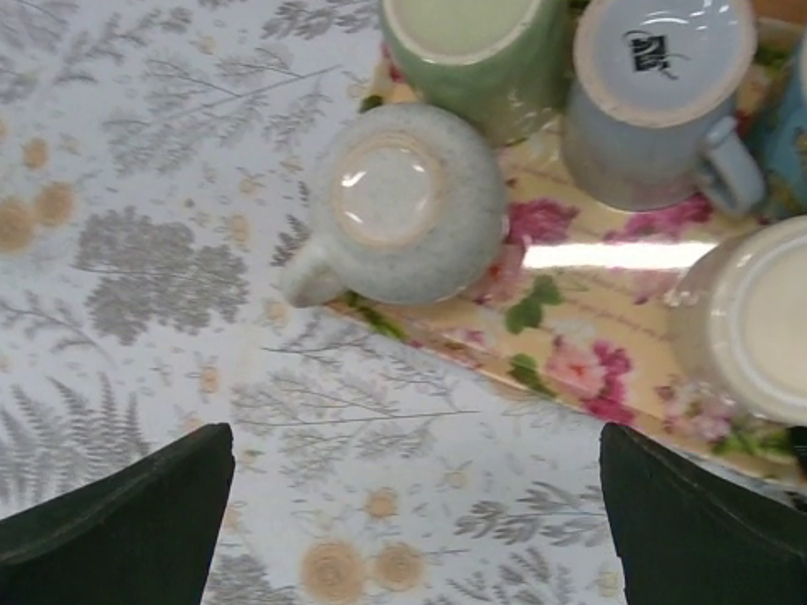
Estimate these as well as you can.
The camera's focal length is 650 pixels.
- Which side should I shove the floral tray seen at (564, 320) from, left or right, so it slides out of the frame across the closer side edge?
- Left
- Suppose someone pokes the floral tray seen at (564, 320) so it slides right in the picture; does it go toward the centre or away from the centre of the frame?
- Away from the centre
